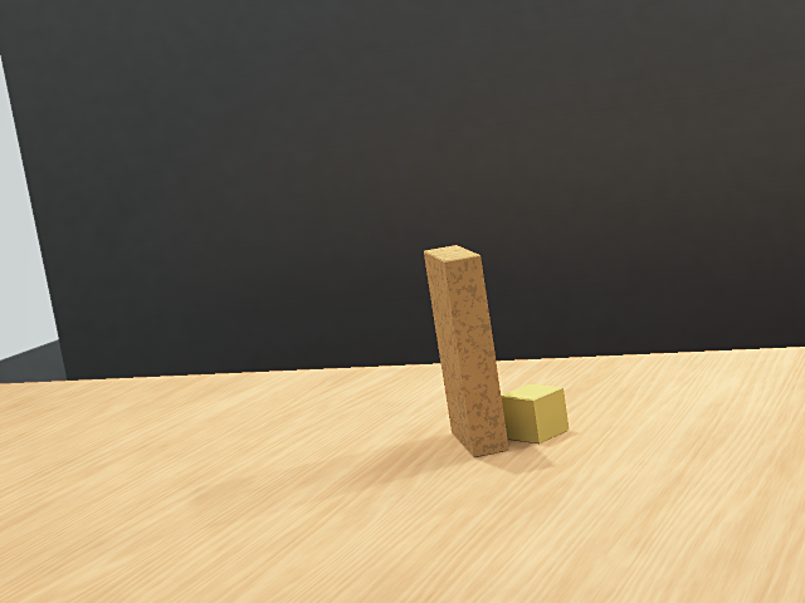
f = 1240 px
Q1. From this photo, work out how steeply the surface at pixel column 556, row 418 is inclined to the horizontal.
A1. 90°.

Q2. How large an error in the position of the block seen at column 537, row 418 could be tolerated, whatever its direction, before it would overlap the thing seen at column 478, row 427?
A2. 0.4 cm.

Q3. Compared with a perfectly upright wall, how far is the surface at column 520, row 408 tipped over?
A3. 0°.

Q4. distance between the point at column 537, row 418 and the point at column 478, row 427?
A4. 3.9 cm.

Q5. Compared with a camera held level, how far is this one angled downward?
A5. 9°.

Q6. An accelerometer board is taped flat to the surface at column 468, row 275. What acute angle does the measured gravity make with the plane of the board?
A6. 0°.

